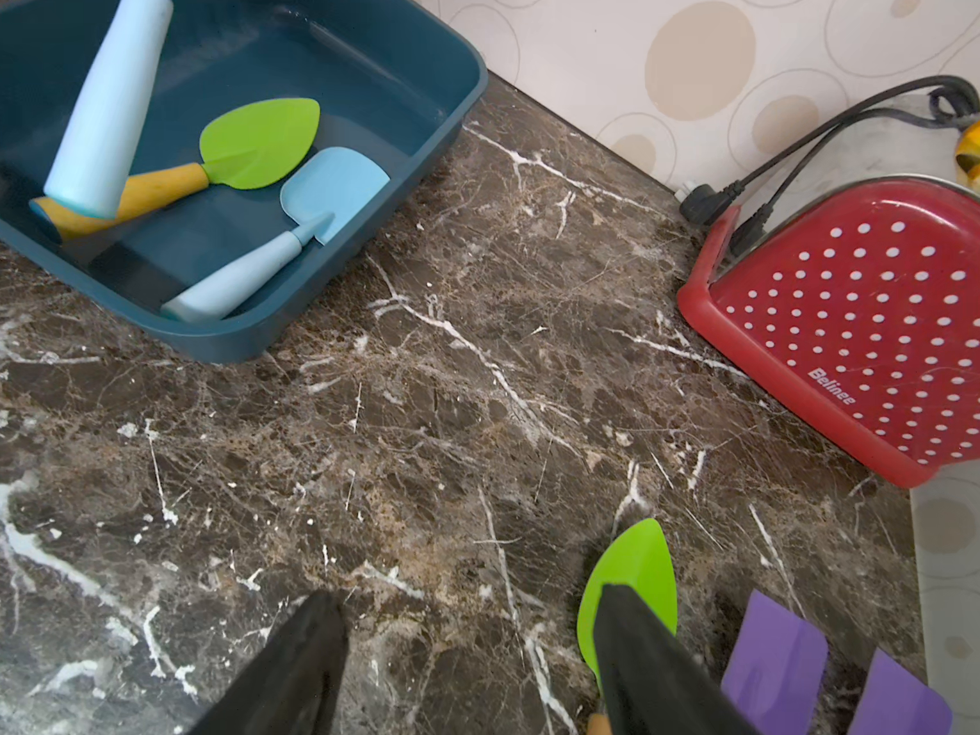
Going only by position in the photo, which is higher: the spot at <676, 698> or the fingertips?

The fingertips

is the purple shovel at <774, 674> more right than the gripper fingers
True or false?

True

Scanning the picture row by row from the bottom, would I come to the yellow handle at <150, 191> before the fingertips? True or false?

False

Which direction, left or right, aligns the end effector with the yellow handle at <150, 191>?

Left

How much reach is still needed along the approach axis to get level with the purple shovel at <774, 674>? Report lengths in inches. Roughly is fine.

Roughly 4in

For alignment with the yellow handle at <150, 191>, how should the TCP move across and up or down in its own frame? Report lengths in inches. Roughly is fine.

Left by 9in, up by 2in

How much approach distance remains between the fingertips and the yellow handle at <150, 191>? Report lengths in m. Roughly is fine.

Roughly 0.25m

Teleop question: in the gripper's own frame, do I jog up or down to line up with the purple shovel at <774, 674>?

Down

